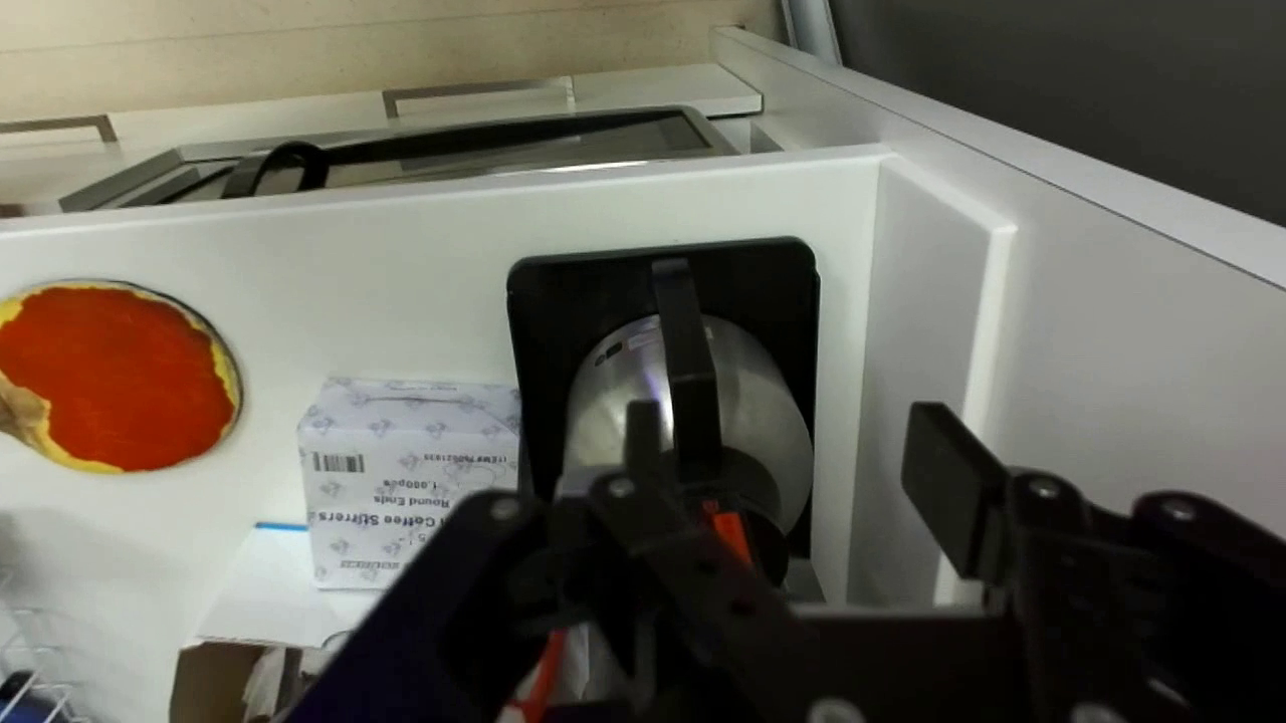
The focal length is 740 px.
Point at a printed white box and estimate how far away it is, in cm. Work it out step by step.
Pixel: (408, 443)
Edges: (304, 482), (515, 489)
Span in the image = √((515 − 304)² + (489 − 482)²) = 211 px
Actual span ≈ 14.3 cm
Distance = focal length × actual span / span in the image = 740 × 14.3 / 211 = 50.2 cm
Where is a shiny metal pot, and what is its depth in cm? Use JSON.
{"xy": [623, 368], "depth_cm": 47.5}
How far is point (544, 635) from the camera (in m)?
0.118
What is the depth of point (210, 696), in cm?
56.7
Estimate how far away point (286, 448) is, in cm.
56.9
